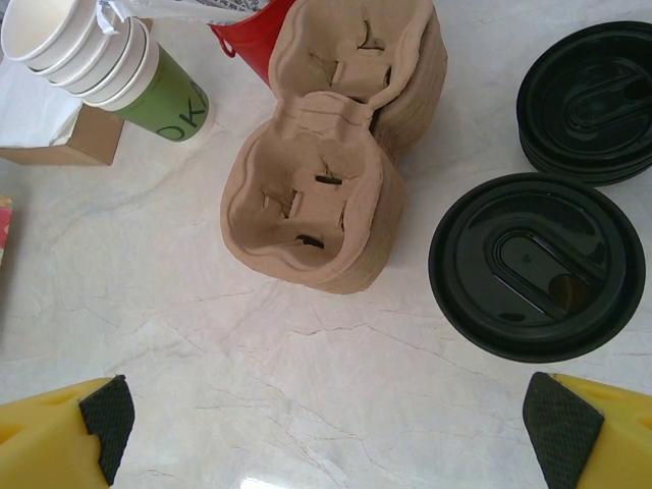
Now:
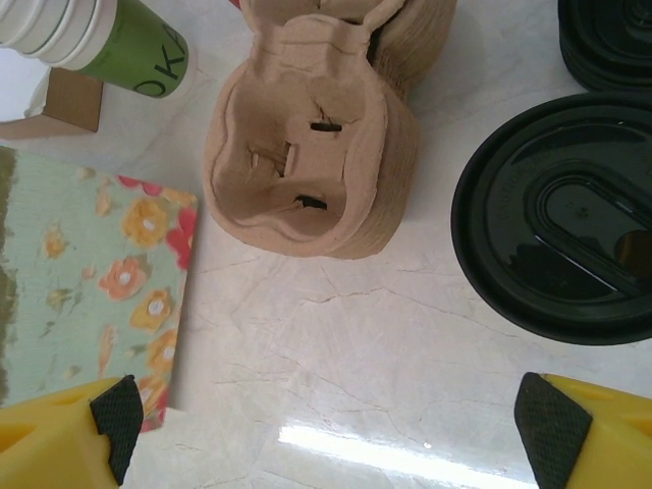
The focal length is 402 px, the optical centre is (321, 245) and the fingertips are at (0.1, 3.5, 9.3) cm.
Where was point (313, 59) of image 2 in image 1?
[325, 125]
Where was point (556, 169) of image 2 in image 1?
[508, 224]
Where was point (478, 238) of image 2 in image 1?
[449, 275]
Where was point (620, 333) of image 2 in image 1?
[554, 350]
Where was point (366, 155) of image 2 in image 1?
[363, 204]
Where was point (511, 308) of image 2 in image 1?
[474, 332]
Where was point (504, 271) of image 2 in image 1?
[468, 300]
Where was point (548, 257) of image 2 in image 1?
[502, 290]
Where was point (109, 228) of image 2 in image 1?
[112, 253]
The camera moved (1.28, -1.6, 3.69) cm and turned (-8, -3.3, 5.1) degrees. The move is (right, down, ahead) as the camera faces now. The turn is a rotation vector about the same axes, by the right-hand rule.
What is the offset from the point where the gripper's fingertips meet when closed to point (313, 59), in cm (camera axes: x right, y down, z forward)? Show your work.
Match in image 1: (325, 125)
Lens distortion: small
With the camera's turn undone = (325, 125) rotated by (8, 3.3, -5.1) degrees = (335, 60)
Shift in x = 335 - 313 = 22 px
Pixels from centre = 335 - 321 = 14 px
Depth = (focal length * move right - pixels from centre * move ahead) / shift = (402 * 1.28 - 14 * 3.69) / 22 = (514.56 - 51.66) / 22 = 462.9 / 22 = 21.0 cm
Right of the camera = (x - centre x) * depth / focal length = (313 - 321) * 21.0 / 402 = -0.4 cm
Down from the camera = (y - centre y) * depth / focal length = (59 - 245) * 21.0 / 402 = -9.7 cm
Offset = (right, down, depth) - fingertips = (-0.4, -9.7, 21.0) - (0.1, 3.5, 9.3) = (-0.5, -13.2, 11.7) cm
If I closed now, would that point be between the fingertips? no
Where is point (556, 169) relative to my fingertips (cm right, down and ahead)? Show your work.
Match in image 1: (508, 224)
Lens distortion: small
With the camera's turn undone = (508, 224) rotated by (8, 3.3, -5.1) degrees = (536, 147)
Shift in y = 147 - 169 = -22 px
Pixels from centre = 147 - 245 = -98 px
Depth = (focal length * move down - pixels from centre * move ahead) / shift = (402 * (-1.6) - (-98) * 3.69) / (-22) = (-643.2 - (-361.62)) / (-22) = -281.58 / (-22) = 12.8 cm
Right of the camera = (x - centre x) * depth / focal length = (556 - 321) * 12.8 / 402 = 7.5 cm
Down from the camera = (y - centre y) * depth / focal length = (169 - 245) * 12.8 / 402 = -2.4 cm
Offset = (right, down, depth) - fingertips = (7.5, -2.4, 12.8) - (0.1, 3.5, 9.3) = (7.4, -5.9, 3.5) cm
If I closed now, would that point be between the fingertips? no
